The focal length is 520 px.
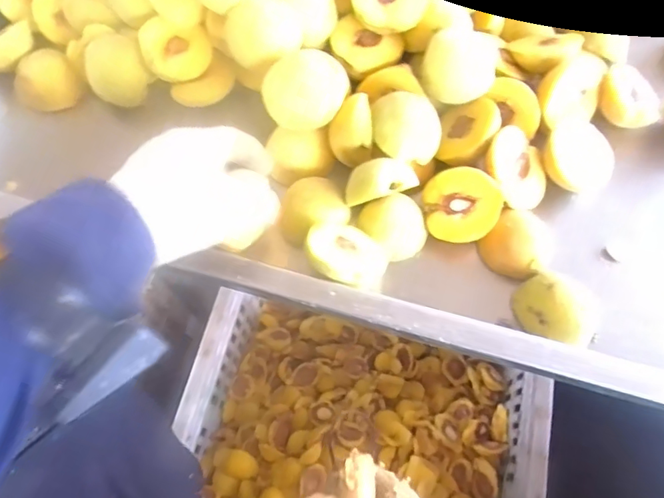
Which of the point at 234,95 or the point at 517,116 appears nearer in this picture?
the point at 517,116

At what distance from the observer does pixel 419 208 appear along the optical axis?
1.453 ft

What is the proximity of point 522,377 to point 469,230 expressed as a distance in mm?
226

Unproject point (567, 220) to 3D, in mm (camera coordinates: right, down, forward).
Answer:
(211, -26, 466)

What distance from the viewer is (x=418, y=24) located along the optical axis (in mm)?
463

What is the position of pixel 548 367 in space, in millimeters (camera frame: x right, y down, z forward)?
(150, 83, 361)

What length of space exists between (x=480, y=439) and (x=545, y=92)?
14.88 inches

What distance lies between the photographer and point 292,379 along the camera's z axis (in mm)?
626

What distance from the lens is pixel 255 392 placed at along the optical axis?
62.1cm

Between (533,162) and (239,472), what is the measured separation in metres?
0.43

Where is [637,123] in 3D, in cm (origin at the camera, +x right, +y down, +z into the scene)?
(28.8, -11.8, 48.9)

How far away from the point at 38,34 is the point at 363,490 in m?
0.53

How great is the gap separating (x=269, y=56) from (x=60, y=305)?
268mm

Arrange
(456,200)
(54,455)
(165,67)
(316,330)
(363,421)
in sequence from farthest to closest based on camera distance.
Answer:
(316,330) → (363,421) → (165,67) → (456,200) → (54,455)

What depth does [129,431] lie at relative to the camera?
39.7 centimetres

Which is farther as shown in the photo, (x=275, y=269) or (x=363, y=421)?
(x=363, y=421)

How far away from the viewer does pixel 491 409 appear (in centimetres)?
60.6

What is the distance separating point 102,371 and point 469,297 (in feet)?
0.94

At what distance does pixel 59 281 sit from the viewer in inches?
10.82

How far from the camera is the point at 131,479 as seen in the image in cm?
38.0

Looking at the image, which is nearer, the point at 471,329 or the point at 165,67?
the point at 471,329

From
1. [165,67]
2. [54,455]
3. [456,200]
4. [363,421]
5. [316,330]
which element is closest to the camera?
[54,455]

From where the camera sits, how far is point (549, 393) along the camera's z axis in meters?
0.51
